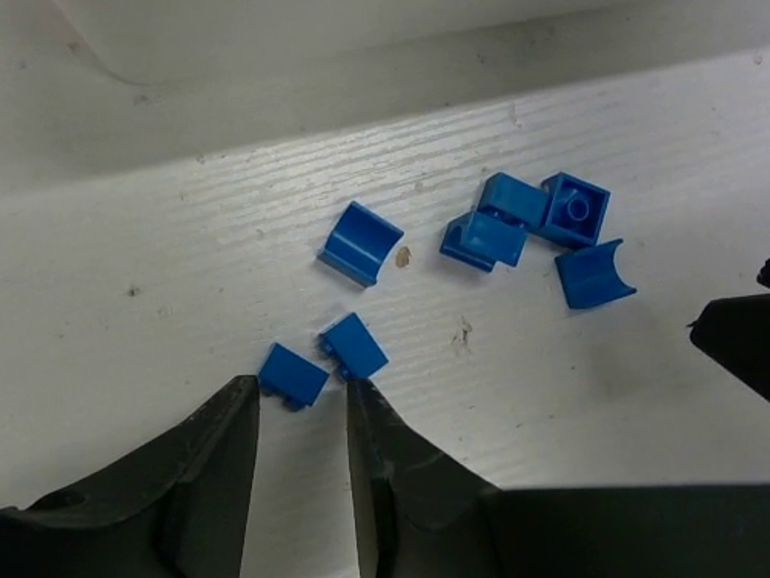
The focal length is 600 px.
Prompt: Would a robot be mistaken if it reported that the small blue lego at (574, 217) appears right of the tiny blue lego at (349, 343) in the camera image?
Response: no

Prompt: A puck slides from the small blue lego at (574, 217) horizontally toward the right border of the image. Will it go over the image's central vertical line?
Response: no

